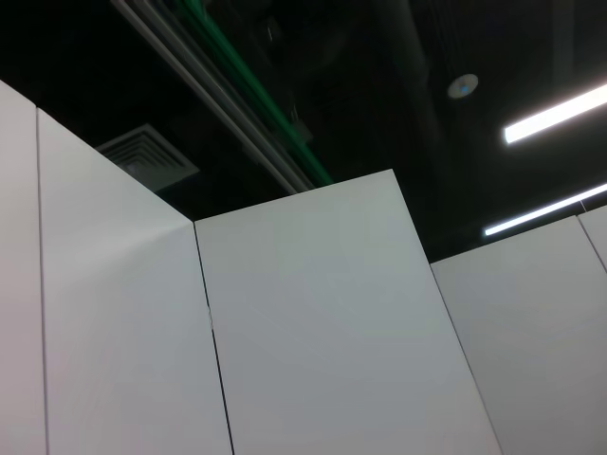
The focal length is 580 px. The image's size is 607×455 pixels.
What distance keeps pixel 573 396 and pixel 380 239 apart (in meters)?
0.676

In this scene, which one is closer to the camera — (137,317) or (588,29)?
(137,317)

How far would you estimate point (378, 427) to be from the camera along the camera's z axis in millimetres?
861

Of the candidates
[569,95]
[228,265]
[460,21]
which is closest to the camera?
[228,265]

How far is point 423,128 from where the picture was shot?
3698mm

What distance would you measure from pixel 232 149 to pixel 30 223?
102.34 inches

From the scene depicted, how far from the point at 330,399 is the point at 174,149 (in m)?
2.393

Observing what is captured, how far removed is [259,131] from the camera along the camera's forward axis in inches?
117.94

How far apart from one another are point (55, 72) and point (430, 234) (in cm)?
326.0

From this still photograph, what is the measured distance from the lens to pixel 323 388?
0.897 meters

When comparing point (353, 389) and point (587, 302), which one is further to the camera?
point (587, 302)

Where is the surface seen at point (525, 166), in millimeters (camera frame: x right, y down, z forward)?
(1685, -476, 4289)

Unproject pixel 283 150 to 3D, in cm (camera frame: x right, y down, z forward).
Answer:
(-7.9, -45.5, 325.0)

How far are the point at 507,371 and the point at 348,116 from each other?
7.464ft

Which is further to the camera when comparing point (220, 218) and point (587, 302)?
point (587, 302)

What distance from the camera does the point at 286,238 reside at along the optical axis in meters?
1.028

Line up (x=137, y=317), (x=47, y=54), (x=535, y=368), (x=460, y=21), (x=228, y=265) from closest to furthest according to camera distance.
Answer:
(x=137, y=317) < (x=228, y=265) < (x=535, y=368) < (x=47, y=54) < (x=460, y=21)

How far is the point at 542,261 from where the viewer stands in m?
1.463

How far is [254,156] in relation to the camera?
3.095 m

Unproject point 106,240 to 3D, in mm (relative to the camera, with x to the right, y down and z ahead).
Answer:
(-251, 13, 766)

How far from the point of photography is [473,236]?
16.405 feet

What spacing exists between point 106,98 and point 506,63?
224.3 centimetres

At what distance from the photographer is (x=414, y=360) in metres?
0.897
